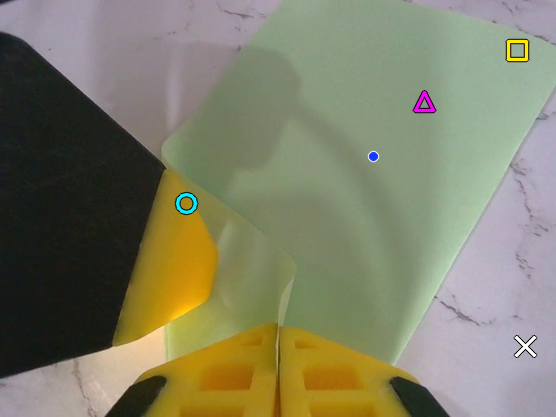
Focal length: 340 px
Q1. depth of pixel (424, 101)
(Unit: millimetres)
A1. 111 mm

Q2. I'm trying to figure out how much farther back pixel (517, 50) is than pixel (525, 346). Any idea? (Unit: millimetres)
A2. 24 mm

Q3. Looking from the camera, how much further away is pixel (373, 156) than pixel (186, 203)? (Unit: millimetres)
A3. 32 mm

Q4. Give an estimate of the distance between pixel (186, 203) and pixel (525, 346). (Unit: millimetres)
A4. 92 mm

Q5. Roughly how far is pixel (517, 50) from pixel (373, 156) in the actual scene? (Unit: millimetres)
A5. 60 mm

